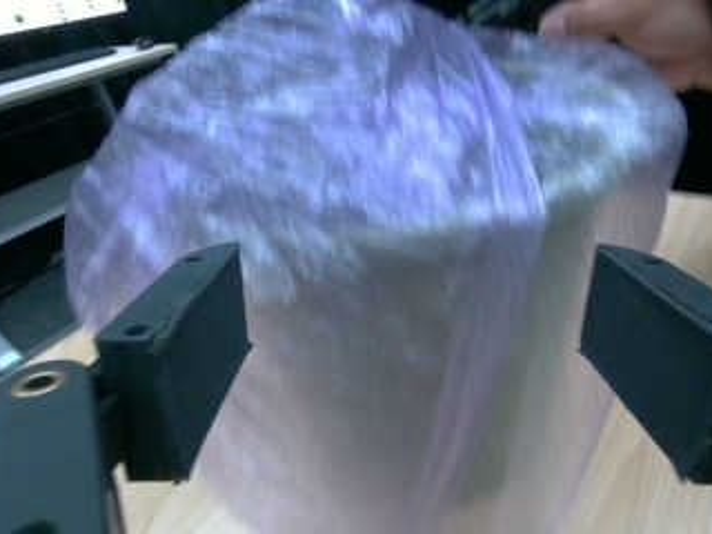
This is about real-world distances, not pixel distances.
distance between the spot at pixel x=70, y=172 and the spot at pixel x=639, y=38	2.08 m
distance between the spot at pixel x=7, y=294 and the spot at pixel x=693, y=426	2.27 m
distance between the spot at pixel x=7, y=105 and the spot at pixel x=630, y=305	1.63 m
